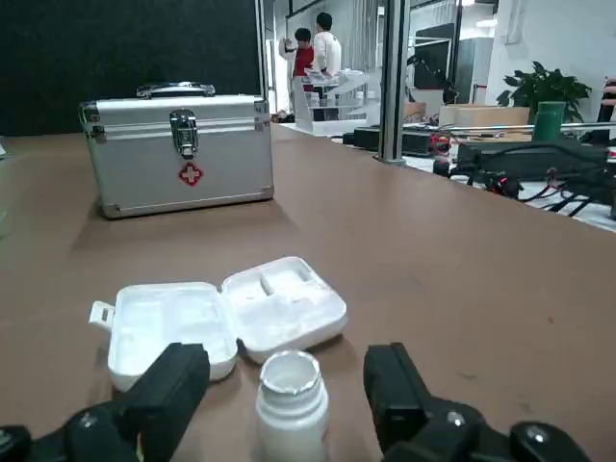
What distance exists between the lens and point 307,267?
0.32 meters

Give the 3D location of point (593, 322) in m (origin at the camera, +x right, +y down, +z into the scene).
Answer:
(0.213, 0.067, 0.279)

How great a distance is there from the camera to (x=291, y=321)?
0.26m

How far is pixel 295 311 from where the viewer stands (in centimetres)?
26.5

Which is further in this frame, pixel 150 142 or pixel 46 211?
pixel 46 211

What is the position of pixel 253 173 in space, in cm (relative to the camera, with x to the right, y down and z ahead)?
(-8.7, -9.3, 56.8)

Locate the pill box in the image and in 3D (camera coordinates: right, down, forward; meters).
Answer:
(225,313), at (-0.064, 0.059, 0.278)

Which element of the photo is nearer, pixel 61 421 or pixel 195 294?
pixel 61 421

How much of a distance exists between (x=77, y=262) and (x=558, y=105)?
3.324 feet

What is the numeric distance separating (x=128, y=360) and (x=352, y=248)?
0.26m

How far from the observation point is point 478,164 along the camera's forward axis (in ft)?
2.29

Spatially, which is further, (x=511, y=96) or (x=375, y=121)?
(x=511, y=96)

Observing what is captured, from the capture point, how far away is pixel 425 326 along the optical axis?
0.28 meters

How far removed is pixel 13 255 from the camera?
42.3 centimetres

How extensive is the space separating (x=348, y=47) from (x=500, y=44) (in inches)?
87.76

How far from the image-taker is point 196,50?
1.63 m

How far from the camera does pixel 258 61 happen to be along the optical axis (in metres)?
1.73

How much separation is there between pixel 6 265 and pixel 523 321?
50.6 cm
